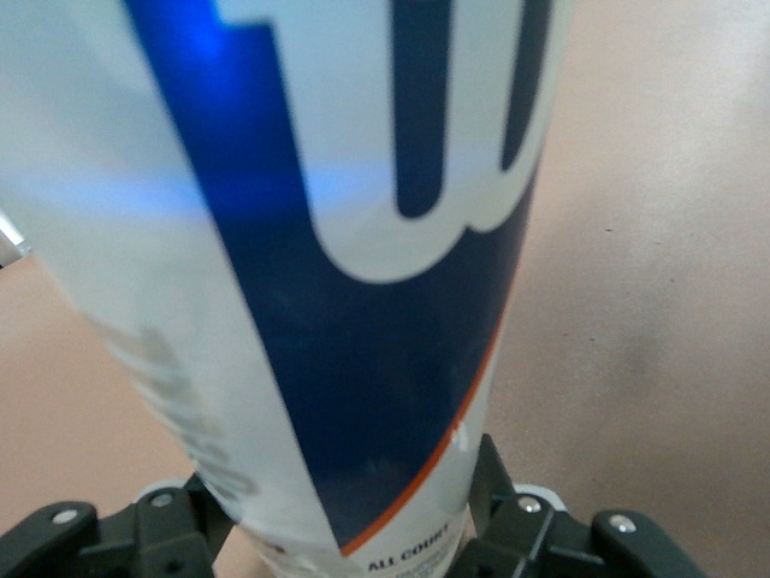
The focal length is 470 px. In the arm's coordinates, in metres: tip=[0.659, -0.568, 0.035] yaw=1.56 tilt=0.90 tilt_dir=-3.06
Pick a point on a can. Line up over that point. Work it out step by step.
Can: pixel (273, 193)
Spot straight below the gripper: (374, 508)
Gap right in the image: about 0.015 m, after correcting for the viewing angle (in raw pixels, the point is left of the landing spot)
Gap up in the image: about -0.035 m, after correcting for the viewing angle (in raw pixels, the point is above the landing spot)
Image right, in the arm's axes = (cos(yaw), sin(yaw)) = (cos(1.56), sin(1.56)) = (0.011, 1.000)
Image up, in the arm's axes = (-sin(yaw), cos(yaw)) = (-1.000, 0.011)
Move = gap right * image right + gap up * image up = 0.015 * (0.011, 1.000) + (-0.035) * (-1.000, 0.011) = (0.035, 0.015) m
New position = tip + move = (0.659, -0.568) + (0.035, 0.015) = (0.694, -0.553) m
Distance to move = sqrt(0.035^2 + 0.015^2) = 0.038 m
Lined up to begin with (within 0.02 m)? 0.038 >= 0.02, so no
